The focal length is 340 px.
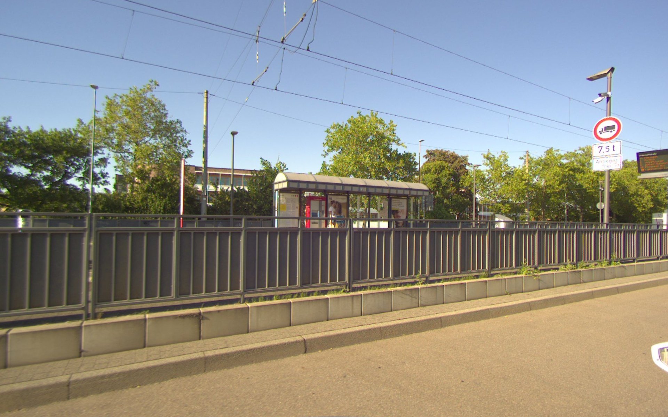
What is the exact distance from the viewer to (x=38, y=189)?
24269mm

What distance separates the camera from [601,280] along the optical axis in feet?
25.4

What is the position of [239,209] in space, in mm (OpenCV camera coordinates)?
(-8758, -182, 30935)

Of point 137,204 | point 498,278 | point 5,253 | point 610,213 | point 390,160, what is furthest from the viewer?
point 610,213

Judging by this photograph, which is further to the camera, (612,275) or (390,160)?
(390,160)

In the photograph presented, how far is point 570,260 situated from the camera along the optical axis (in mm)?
7356

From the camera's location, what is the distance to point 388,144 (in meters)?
33.8

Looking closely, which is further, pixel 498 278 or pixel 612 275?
pixel 612 275

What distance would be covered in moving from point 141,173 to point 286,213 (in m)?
15.8

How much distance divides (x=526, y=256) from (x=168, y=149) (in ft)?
82.3

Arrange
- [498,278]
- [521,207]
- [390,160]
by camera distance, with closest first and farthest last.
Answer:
[498,278]
[390,160]
[521,207]

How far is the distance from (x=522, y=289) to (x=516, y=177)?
148ft

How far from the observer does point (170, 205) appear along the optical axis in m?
26.7

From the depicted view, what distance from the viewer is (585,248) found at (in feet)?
26.0

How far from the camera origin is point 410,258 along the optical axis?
5146mm

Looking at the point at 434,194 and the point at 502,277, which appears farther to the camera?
the point at 434,194

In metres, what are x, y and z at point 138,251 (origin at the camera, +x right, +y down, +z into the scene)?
(-1.95, 0.38, 3.38)

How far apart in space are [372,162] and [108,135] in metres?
22.1

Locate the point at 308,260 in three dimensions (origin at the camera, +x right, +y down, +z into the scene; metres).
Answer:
(-0.36, 0.60, 4.33)

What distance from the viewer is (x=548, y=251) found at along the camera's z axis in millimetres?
6983

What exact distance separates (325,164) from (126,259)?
32799 mm

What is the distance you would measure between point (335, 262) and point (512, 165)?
1982 inches

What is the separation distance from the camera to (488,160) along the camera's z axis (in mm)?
47413
